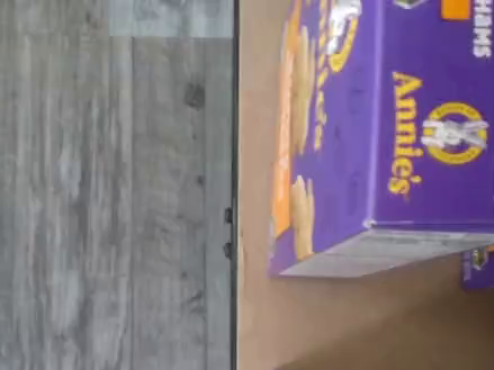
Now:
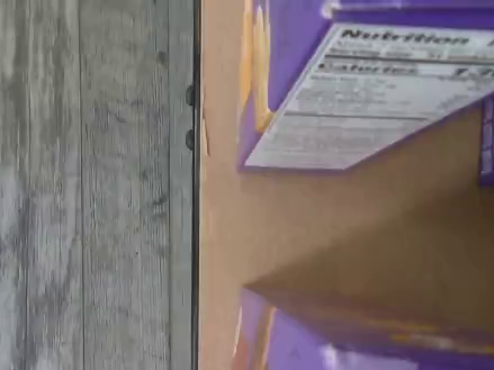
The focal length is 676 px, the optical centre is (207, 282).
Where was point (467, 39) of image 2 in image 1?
[449, 235]
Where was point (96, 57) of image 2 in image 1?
[145, 181]
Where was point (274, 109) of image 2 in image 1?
[316, 252]
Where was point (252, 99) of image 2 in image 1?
[291, 234]
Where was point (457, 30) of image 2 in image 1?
[444, 232]
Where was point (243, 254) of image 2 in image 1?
[274, 344]
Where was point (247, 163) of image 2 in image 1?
[280, 273]
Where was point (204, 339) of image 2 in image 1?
out of view
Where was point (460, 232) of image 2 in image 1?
[449, 326]
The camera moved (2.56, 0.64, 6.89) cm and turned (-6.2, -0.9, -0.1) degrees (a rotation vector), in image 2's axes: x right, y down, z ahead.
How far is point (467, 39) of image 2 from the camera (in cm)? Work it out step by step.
In image 1: (449, 235)
Lens distortion: small
Without the rotation = (449, 235) rotated by (6.2, 0.9, 0.1) degrees = (465, 161)
Disparity in y = 161 - 39 = 122 px
Pixels from centre = 161 - 282 = -121 px
Depth = (focal length * move down - pixels from centre * move ahead) / disparity = (676 * 0.64 - (-121) * 6.89) / 122 = (432.64 - (-833.69)) / 122 = 1266.33 / 122 = 10.4 cm
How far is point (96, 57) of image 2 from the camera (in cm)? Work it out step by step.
In image 1: (145, 181)
Lens distortion: small
Without the rotation = (145, 181) rotated by (6.2, 0.9, 0.1) degrees = (155, 105)
Disparity in x = 155 - 96 = 59 px
Pixels from centre = 155 - 207 = -52 px
Depth = (focal length * move right - pixels from centre * move ahead) / disparity = (676 * 2.56 - (-52) * 6.89) / 59 = (1730.56 - (-358.28)) / 59 = 2088.84 / 59 = 35.4 cm
